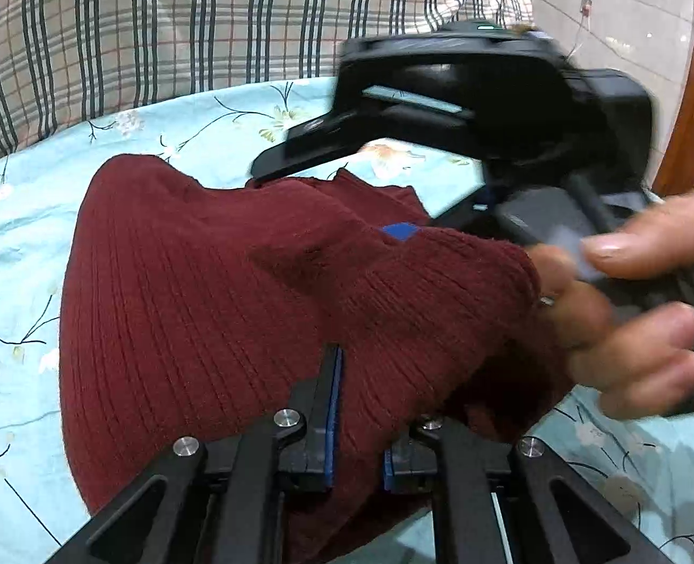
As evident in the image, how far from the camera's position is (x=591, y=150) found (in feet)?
0.295

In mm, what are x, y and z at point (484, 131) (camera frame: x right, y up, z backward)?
(52, 57, -109)

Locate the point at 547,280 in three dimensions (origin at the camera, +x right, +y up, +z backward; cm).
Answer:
(6.1, 0.0, -8.9)

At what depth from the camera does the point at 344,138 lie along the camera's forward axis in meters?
0.119

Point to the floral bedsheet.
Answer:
(0, 243)

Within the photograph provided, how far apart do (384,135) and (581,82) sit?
0.257 feet

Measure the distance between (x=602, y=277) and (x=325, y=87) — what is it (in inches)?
16.77

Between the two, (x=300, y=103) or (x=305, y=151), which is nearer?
(x=305, y=151)

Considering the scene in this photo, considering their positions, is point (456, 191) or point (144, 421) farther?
point (456, 191)

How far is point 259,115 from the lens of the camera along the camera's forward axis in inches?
14.08

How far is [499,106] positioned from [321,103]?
356 mm

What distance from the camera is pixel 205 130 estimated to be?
328 millimetres

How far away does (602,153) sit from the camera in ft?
0.291

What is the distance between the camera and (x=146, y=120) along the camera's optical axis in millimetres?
311

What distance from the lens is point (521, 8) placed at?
19.54 inches

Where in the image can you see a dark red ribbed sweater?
[194, 296]

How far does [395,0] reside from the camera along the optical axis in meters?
0.392

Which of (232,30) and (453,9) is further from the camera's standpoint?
(453,9)

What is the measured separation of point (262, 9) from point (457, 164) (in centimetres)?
33.1
